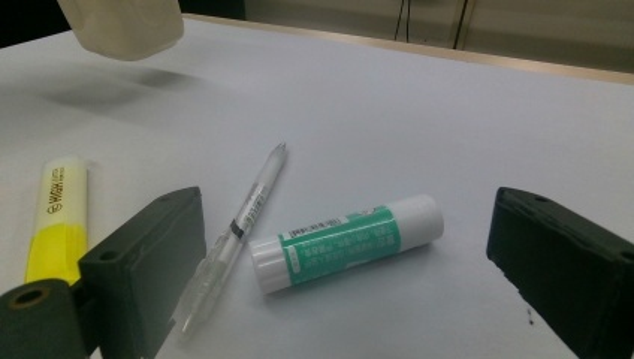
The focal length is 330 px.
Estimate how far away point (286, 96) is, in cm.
31.7
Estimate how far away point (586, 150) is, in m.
0.236
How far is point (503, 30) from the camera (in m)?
1.275
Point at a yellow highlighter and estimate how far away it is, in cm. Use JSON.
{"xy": [59, 243], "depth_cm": 16.5}
